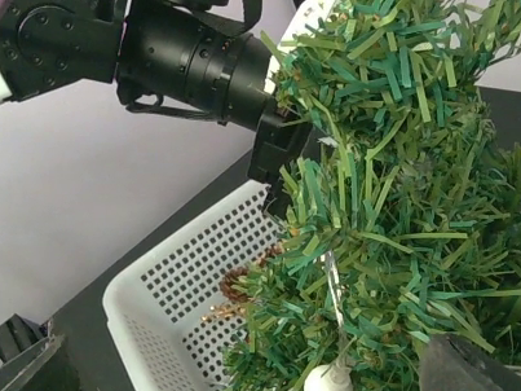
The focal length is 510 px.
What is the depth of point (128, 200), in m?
0.844
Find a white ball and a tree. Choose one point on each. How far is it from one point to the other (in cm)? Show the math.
White ball: at (327, 385), depth ≈ 15.0 cm
Tree: at (451, 238), depth ≈ 15.8 cm
Difference across the image ≈ 5.9 cm
Depth difference = 15.8 - 15.0 = 0.8 cm
Straight-line distance = √(difference across the image² + depth difference²) = √(5.9² + 0.8²) = 6.0 cm
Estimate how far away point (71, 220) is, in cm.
79.7
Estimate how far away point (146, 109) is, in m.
0.367
